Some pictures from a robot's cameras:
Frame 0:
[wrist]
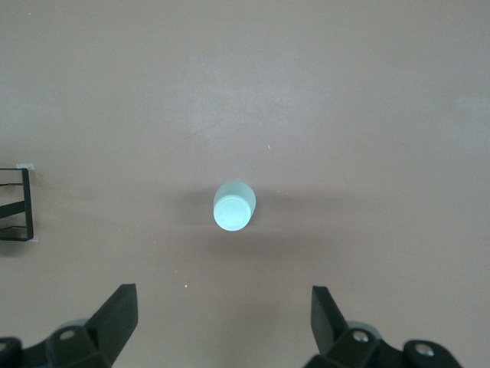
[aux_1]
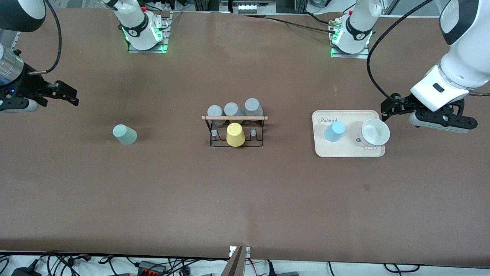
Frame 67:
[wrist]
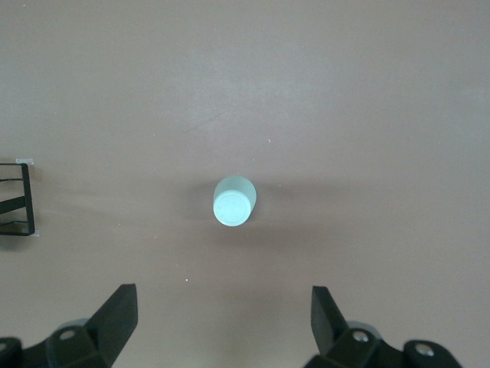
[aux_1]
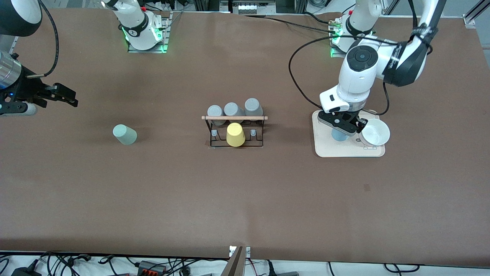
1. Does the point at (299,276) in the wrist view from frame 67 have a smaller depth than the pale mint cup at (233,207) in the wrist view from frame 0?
nope
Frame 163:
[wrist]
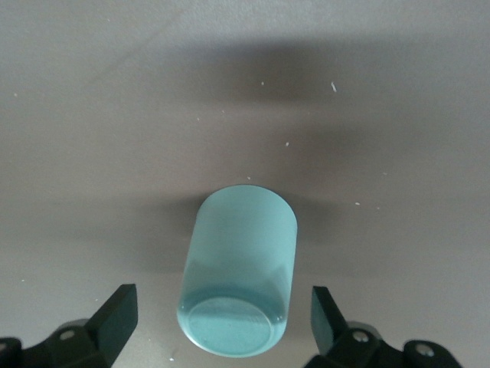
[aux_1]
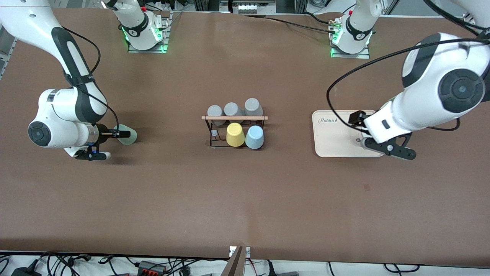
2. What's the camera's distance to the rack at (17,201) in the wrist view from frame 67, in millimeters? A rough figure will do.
501 mm
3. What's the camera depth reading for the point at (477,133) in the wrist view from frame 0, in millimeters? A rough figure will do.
509 mm
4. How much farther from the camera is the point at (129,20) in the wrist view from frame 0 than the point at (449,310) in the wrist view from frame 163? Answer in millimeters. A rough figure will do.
247 mm
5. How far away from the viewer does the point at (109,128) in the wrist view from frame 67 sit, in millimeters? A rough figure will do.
508 mm
